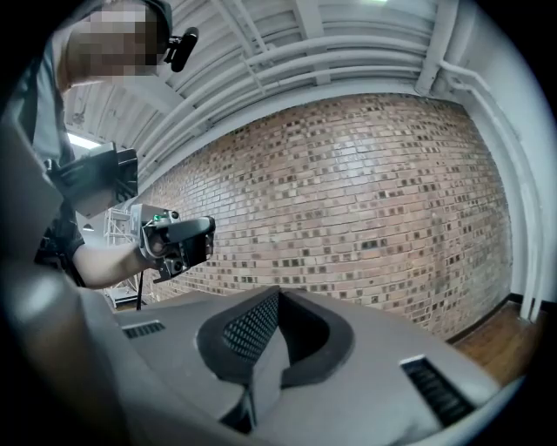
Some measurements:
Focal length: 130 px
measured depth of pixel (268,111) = 109.8 cm
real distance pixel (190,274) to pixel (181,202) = 85.5 cm
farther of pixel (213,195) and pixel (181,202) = pixel (181,202)
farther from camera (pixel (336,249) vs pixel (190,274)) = pixel (190,274)
